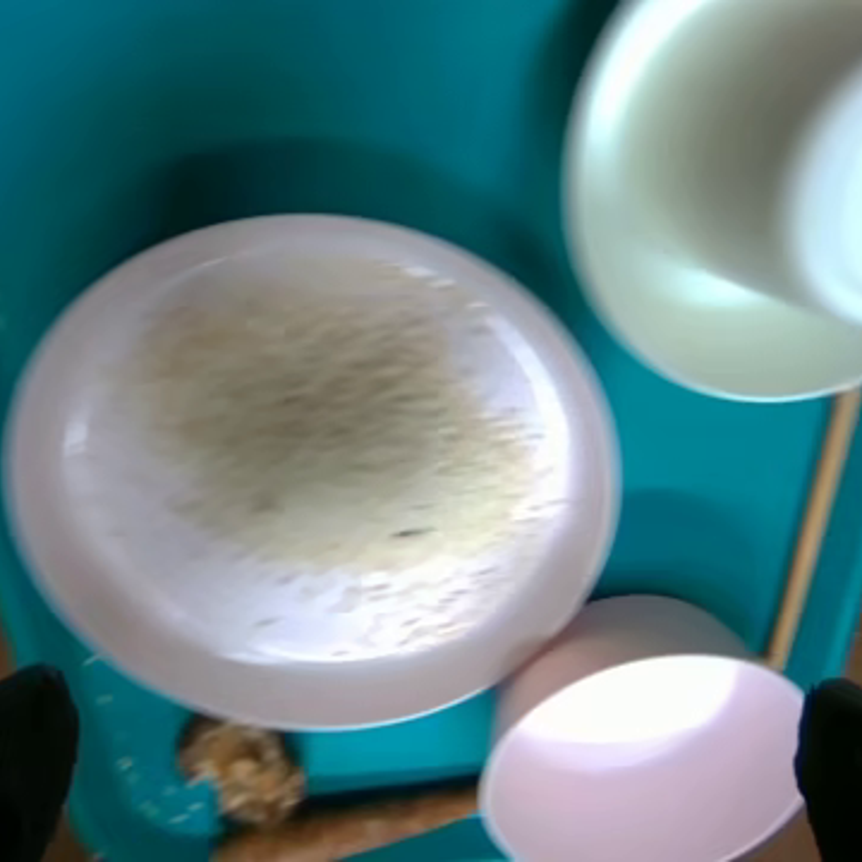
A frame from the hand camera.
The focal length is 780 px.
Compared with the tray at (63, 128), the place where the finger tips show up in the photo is lower.
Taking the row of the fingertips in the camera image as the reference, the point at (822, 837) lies below it.
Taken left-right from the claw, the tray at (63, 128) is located 10.1 centimeters to the left.
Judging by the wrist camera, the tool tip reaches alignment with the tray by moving up.
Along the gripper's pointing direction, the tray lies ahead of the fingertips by 15.2 centimeters.
